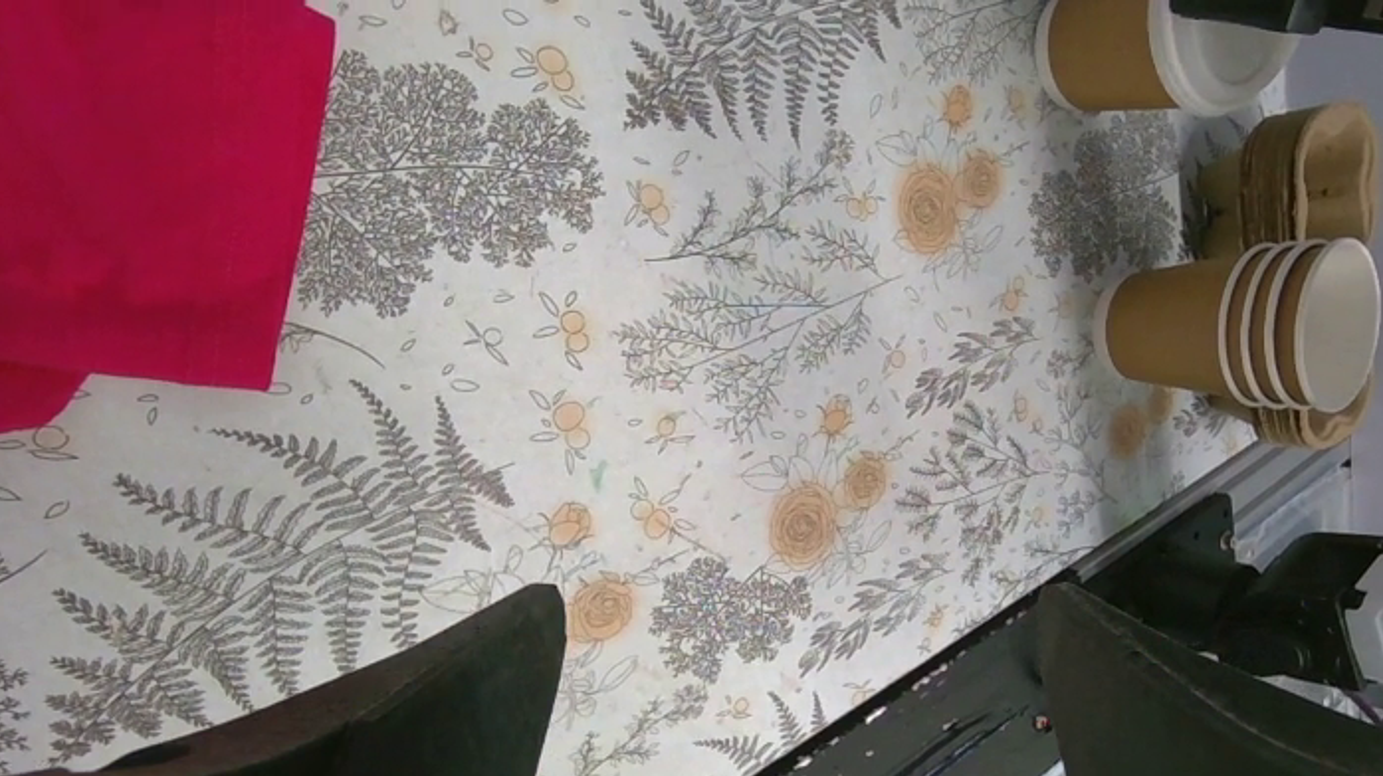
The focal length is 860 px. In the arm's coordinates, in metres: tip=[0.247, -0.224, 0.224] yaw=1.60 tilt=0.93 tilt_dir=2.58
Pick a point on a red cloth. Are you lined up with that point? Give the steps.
Red cloth: at (149, 99)
Where the gripper would land if lowered straight down: (469, 468)
Error right in the image ≈ -0.086 m
Error up in the image ≈ 0.114 m
Image right, in the arm's axes = (cos(yaw), sin(yaw)) = (cos(1.60), sin(1.60)) = (-0.029, 1.000)
Image up, in the arm's axes = (-sin(yaw), cos(yaw)) = (-1.000, -0.029)
Move = error right * image right + error up * image up = -0.086 * (-0.029, 1.000) + 0.114 * (-1.000, -0.029) = (-0.112, -0.089) m
Goal = tip + move = (0.247, -0.224) + (-0.112, -0.089) = (0.135, -0.313) m
Length of the move = sqrt((-0.112)^2 + (-0.089)^2) = 0.143 m
Lined up (within 0.02 m)? 0.143 >= 0.02, so no
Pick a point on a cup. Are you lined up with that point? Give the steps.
Cup: at (1124, 58)
Where the gripper would land if lowered straight down: (469, 468)
Error right in the image ≈ 0.305 m
Error up in the image ≈ 0.188 m
Image right, in the arm's axes = (cos(yaw), sin(yaw)) = (cos(1.60), sin(1.60)) = (-0.029, 1.000)
Image up, in the arm's axes = (-sin(yaw), cos(yaw)) = (-1.000, -0.029)
Move = error right * image right + error up * image up = 0.305 * (-0.029, 1.000) + 0.188 * (-1.000, -0.029) = (-0.197, 0.300) m
Goal = tip + move = (0.247, -0.224) + (-0.197, 0.300) = (0.050, 0.076) m
Length of the move = sqrt((-0.197)^2 + 0.300^2) = 0.359 m
Lined up (within 0.02 m)? 0.359 >= 0.02, so no
